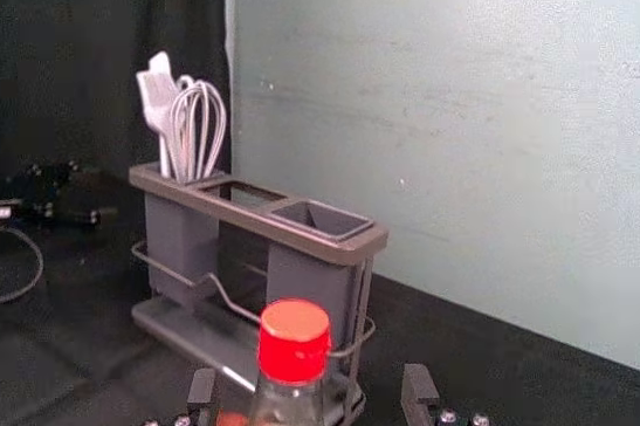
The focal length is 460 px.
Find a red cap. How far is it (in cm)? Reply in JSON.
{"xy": [294, 332], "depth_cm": 18.0}
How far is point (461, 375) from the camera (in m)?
0.428
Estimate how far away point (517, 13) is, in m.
0.675
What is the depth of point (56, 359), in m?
0.411
